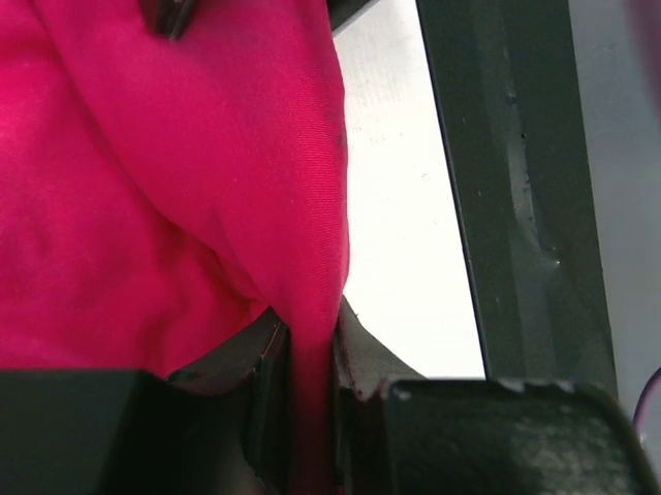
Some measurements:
**Question:** distance camera the spot at 207,106
In cm, please. Return JSON.
**Answer:** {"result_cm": 11.5}

**Question:** Depth of the spot at 533,213 from the viewer in cm? Return JSON.
**Answer:** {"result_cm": 26.5}

**Question:** closer one? the spot at 537,156 / the spot at 297,207
Return JSON.
**Answer:** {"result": "spot at 297,207"}

**Question:** Which of the spot at 33,131 and the spot at 269,457 is at the greater distance from the camera? Return JSON.
**Answer:** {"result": "spot at 33,131"}

**Question:** how far away is the spot at 601,41 from the camera in this shot
In cm, please. Return JSON.
**Answer:** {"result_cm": 29.5}

**Question:** How far apart, point to point, are the spot at 269,457 and the spot at 297,207 in cm? Return JSON.
**Answer:** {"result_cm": 5.8}

**Question:** How far do you reckon the spot at 33,131 is from the spot at 601,41 in cm? Return JSON.
**Answer:** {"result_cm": 35.9}

